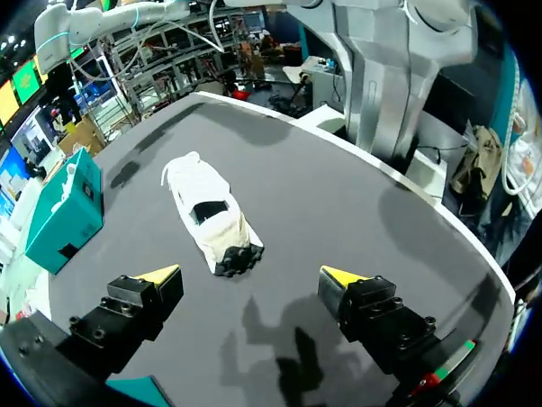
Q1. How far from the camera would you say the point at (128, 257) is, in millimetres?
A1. 309 mm.

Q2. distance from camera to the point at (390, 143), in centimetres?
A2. 62.9 cm.

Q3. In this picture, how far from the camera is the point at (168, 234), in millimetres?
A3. 339 mm.

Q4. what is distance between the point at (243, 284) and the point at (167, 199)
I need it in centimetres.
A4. 26.9 cm.

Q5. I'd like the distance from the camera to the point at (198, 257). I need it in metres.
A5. 0.306 m.

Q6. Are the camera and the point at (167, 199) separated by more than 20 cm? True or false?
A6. True.

